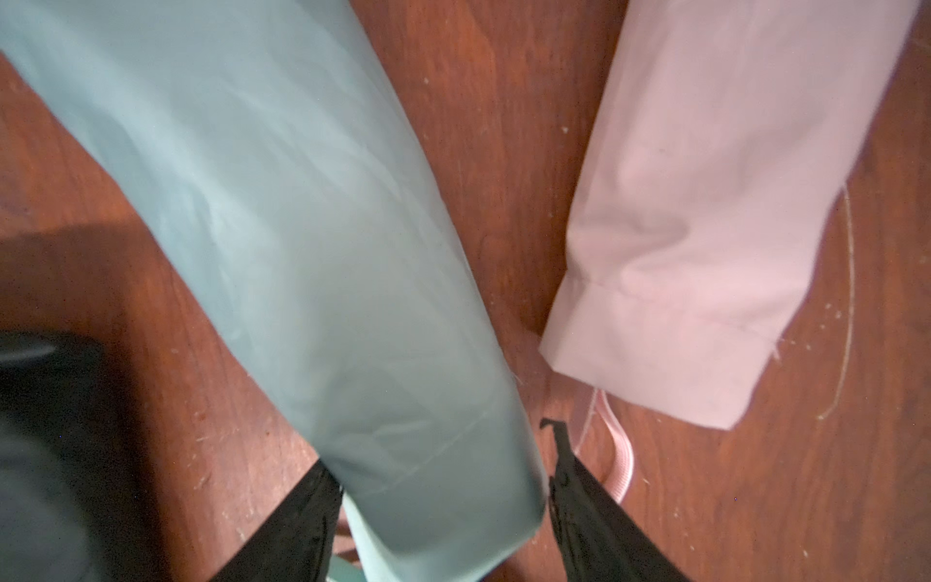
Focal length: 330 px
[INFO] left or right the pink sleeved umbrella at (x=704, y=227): Right
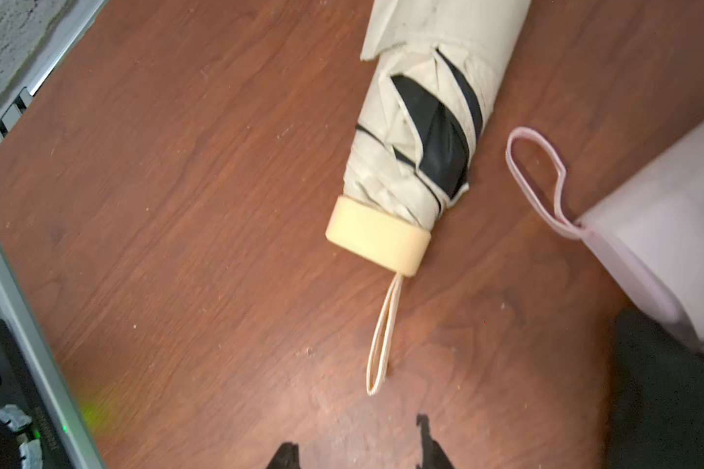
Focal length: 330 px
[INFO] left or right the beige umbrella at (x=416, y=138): Right
